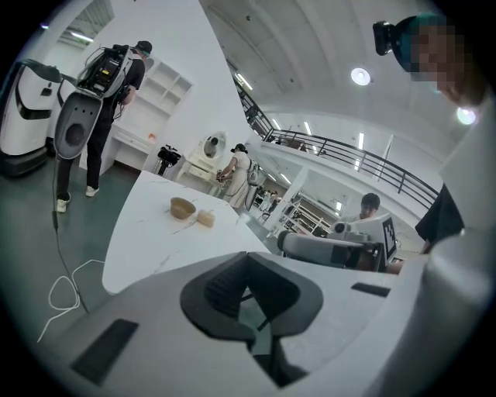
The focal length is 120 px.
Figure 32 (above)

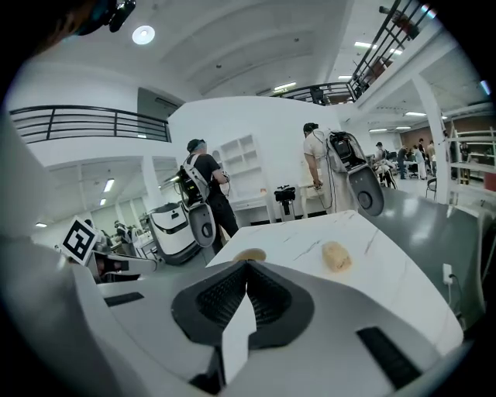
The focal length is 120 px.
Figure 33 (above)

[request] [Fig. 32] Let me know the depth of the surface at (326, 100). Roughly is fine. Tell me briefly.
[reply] Roughly 3.2 m.
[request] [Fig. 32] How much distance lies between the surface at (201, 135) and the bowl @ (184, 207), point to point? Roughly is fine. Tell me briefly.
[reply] Around 2.2 m, point to point.
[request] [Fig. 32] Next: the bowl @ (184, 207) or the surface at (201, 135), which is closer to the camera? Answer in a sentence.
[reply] The bowl @ (184, 207) is closest.
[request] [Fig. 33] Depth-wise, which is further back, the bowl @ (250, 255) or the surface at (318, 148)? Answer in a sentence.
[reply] The surface at (318, 148) is deeper.
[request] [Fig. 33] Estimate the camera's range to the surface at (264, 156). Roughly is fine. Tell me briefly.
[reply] Close to 2.2 m.
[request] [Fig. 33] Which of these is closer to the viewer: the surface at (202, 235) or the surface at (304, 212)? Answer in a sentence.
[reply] The surface at (202, 235) is closer to the camera.
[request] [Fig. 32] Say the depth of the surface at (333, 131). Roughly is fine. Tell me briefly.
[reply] About 4.3 m from the camera.
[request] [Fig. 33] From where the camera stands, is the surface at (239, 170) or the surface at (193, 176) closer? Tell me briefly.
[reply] The surface at (193, 176), it seems.
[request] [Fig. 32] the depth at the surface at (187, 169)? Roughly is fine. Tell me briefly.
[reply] About 1.9 m.
